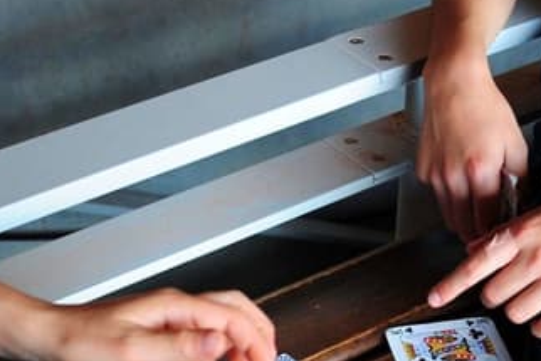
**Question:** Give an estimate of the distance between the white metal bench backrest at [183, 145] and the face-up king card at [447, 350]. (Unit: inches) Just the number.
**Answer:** 9.8

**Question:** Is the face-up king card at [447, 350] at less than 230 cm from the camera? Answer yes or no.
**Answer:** Yes

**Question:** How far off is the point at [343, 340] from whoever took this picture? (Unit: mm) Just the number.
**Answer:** 1288

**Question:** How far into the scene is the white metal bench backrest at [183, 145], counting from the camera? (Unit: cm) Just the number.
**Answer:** 122.6

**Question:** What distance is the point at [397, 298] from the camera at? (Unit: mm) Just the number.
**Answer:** 1330

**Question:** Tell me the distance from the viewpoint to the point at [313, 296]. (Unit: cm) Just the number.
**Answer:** 133.5

